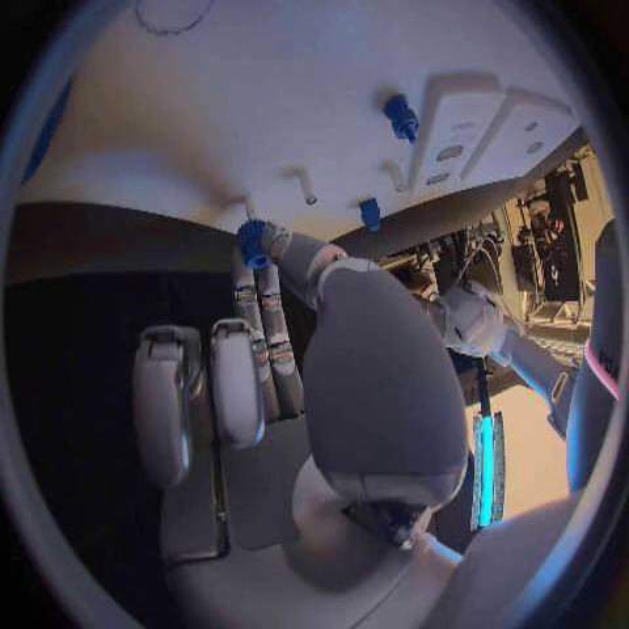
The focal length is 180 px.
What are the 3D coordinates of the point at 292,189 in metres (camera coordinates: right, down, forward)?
(-0.013, -0.075, 0.120)

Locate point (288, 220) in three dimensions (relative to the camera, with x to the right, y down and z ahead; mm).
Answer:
(-21, -73, 162)

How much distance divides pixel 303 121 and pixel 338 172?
53 mm

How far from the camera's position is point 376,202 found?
166mm

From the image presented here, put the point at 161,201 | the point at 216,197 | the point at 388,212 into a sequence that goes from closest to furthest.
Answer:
the point at 161,201, the point at 216,197, the point at 388,212

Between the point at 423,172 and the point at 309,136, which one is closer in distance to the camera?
the point at 309,136

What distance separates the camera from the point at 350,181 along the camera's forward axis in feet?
0.423

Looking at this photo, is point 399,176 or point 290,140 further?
point 399,176

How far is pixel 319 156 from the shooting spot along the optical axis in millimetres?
95

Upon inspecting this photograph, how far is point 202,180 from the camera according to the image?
79mm

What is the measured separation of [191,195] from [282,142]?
0.199 ft

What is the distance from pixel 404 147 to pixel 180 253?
20.9 cm

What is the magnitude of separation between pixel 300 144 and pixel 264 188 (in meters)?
0.037

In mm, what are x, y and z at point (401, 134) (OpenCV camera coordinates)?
(50, -78, 69)

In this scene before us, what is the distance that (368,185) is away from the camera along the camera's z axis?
14.0 cm

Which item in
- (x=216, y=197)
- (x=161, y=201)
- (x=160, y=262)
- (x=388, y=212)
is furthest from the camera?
(x=388, y=212)

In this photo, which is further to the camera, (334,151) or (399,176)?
(399,176)

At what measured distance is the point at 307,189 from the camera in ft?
0.359

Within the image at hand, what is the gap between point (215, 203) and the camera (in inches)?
4.02

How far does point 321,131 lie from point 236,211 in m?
0.078

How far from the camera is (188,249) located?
0.470 ft

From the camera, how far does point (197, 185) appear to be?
0.263 ft

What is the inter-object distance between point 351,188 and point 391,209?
0.091 metres
